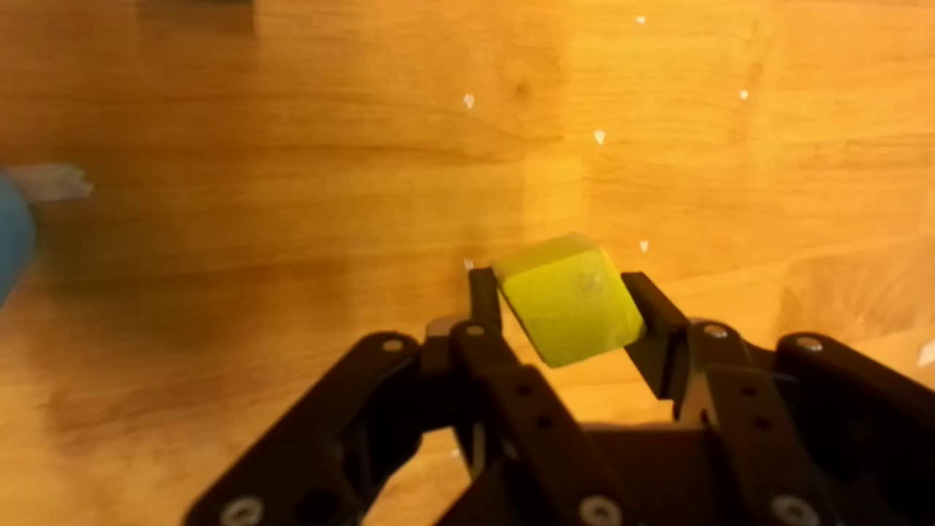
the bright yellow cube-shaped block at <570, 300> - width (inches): 1.2
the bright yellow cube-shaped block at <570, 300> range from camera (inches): 5.9
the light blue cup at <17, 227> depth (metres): 0.172
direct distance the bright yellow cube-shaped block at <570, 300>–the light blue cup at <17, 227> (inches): 6.9
